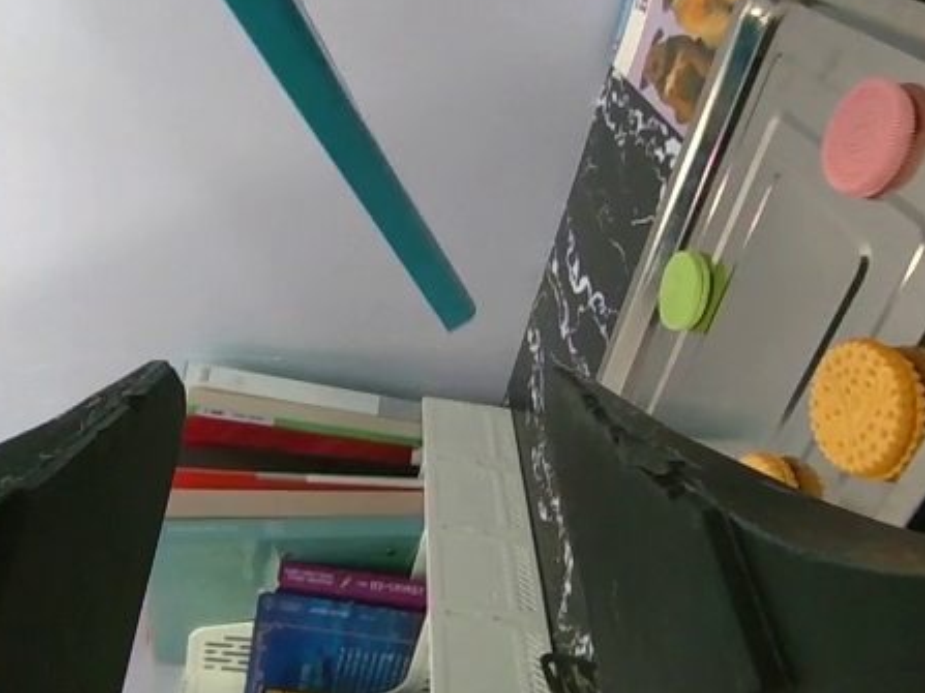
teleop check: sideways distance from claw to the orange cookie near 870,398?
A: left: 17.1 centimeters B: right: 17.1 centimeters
B: right: 17.1 centimeters
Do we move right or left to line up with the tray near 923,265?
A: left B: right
B: right
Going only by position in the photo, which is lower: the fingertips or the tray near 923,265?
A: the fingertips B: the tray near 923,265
A: the fingertips
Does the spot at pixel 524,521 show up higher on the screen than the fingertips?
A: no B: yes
A: no
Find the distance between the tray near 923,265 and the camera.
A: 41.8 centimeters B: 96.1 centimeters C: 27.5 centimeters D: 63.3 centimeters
C: 27.5 centimeters
